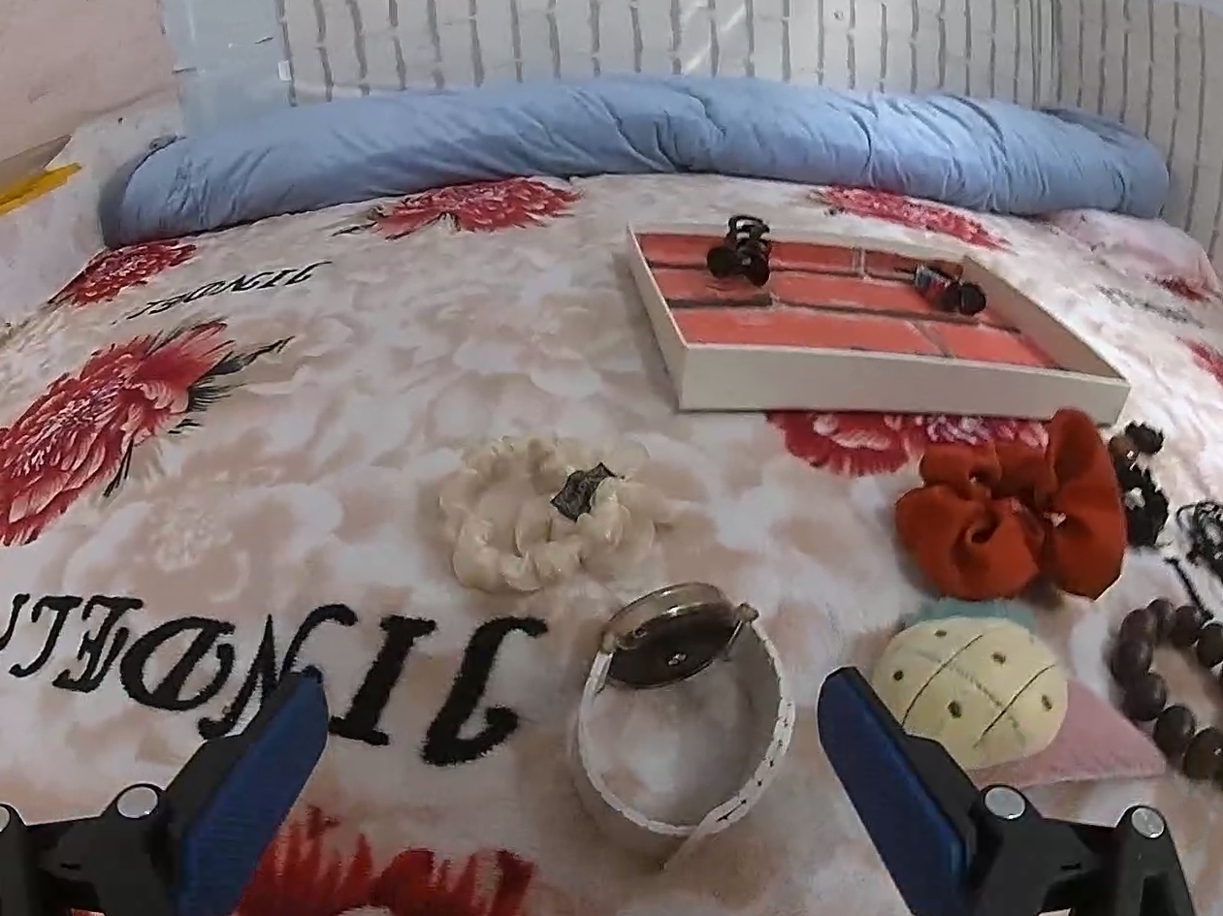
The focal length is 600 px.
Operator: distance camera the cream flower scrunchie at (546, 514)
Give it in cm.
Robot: It's 21.1 cm away.
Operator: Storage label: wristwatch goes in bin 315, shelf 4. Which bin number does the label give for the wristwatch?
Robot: Bin 315
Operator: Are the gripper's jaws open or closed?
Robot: Open
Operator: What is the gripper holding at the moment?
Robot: Nothing
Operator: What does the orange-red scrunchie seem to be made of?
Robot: It seems to be made of soft gathered fabric.
